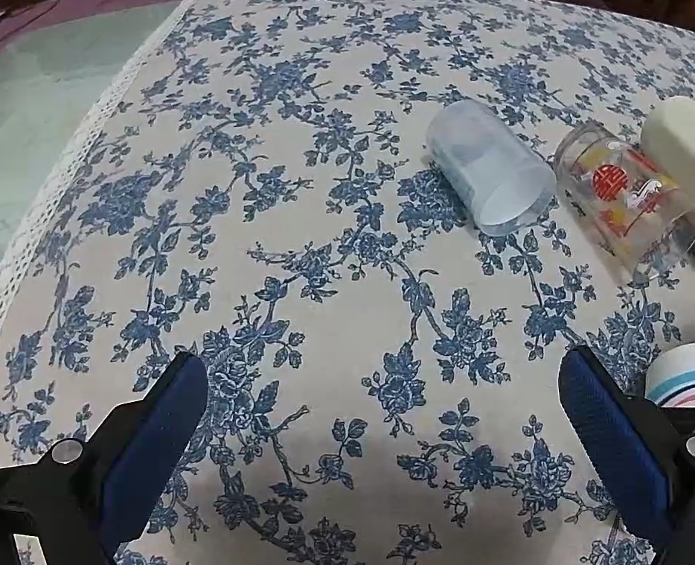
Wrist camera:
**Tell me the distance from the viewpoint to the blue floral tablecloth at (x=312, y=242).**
about 28.9 cm

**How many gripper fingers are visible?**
There are two gripper fingers visible.

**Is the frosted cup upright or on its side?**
On its side

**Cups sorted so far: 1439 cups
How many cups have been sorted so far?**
1439 cups have been sorted so far.

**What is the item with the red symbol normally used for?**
Holding drinks

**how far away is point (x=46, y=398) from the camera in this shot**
about 22.2 cm

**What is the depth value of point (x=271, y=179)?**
about 32.5 cm

